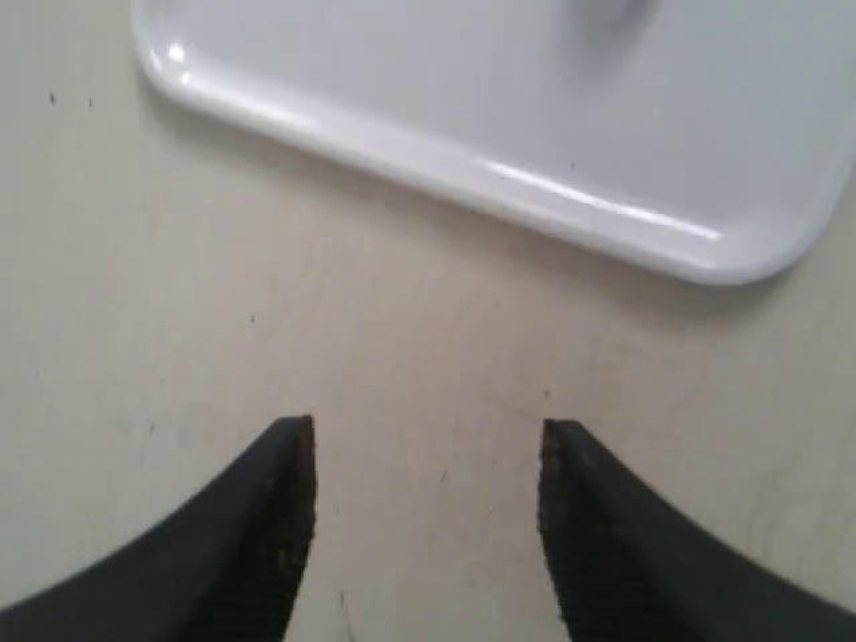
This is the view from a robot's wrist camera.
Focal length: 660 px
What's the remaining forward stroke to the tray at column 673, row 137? Around 4.8 inches to go.
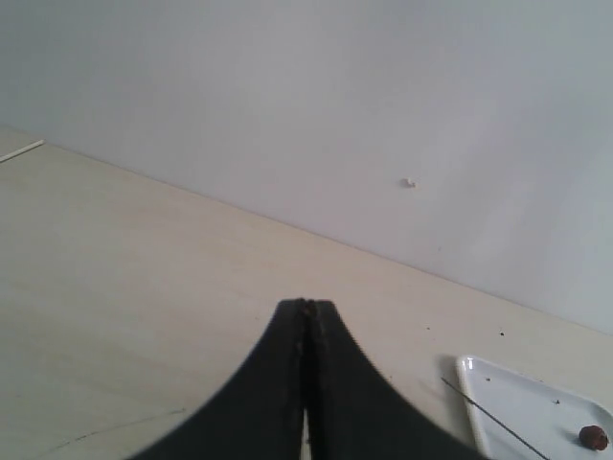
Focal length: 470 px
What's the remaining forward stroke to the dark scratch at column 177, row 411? Around 7.0 inches to go.
